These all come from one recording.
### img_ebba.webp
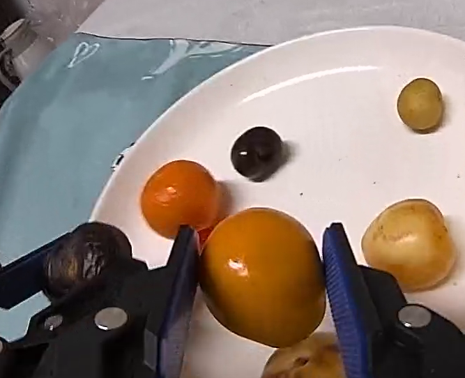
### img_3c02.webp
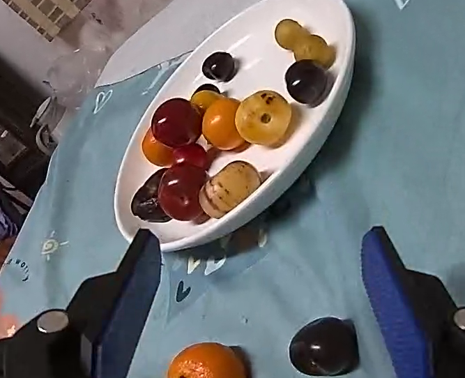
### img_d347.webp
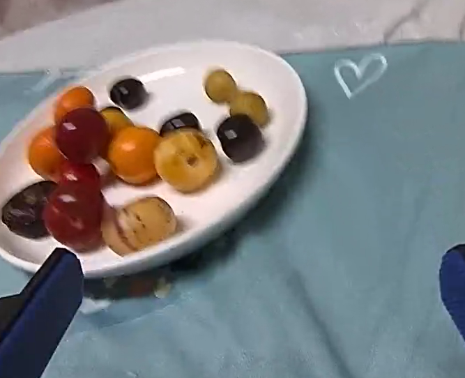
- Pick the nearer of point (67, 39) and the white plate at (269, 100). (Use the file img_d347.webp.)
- The white plate at (269, 100).
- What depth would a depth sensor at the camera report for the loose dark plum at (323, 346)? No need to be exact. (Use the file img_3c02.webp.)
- 18 cm.
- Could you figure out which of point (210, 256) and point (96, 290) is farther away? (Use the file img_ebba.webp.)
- Point (96, 290).
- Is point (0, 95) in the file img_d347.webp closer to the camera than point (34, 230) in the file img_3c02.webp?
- Yes.
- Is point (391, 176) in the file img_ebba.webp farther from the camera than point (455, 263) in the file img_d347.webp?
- Yes.
